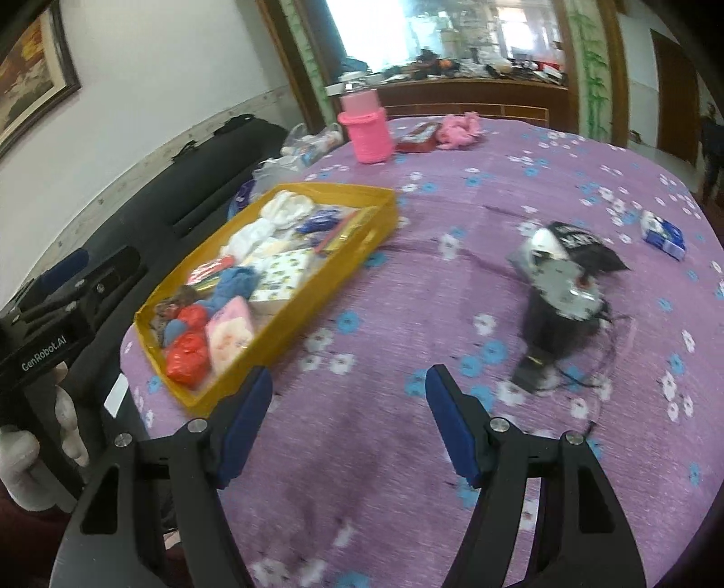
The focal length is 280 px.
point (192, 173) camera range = 40.3 in
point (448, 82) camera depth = 32.6 in
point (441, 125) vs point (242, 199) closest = Point (441, 125)
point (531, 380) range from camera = 6.0 in
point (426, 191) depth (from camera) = 14.0 in
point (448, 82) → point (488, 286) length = 43.1 in
